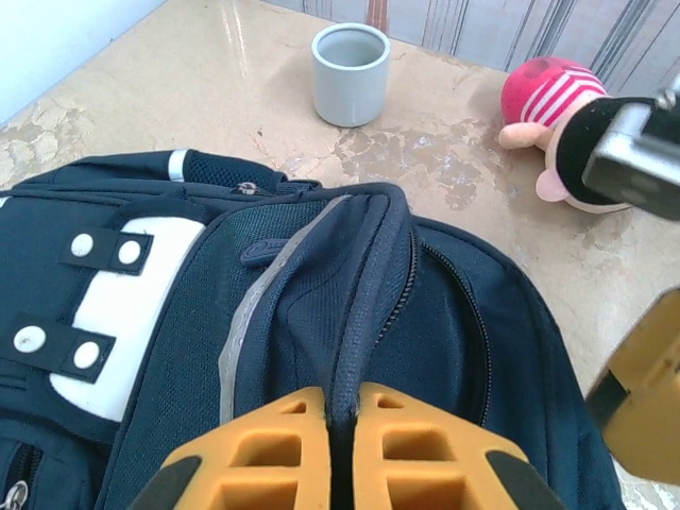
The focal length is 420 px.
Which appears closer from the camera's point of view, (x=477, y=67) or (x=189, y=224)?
(x=189, y=224)

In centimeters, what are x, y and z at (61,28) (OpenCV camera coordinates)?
(-34.0, -27.8, 50.8)

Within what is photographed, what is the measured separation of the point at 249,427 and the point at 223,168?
10.06 inches

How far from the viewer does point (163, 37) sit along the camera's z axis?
1.708ft

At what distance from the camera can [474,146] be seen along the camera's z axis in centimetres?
42.4

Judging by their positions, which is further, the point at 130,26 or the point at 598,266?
the point at 130,26

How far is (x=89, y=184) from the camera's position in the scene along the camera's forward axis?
0.288 metres

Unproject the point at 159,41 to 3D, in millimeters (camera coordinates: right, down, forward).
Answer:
(-221, -264, 515)

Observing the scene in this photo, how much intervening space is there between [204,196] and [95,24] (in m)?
0.446

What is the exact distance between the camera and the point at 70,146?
0.422 meters

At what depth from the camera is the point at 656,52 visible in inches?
18.16

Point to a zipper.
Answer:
[411,274]

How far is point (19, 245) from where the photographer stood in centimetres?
26.1

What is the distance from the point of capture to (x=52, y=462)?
0.197 meters

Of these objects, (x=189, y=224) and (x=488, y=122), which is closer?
(x=189, y=224)

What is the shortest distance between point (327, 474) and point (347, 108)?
0.392 metres

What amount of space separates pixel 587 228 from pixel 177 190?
1.137 ft

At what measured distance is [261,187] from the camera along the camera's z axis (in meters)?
0.293
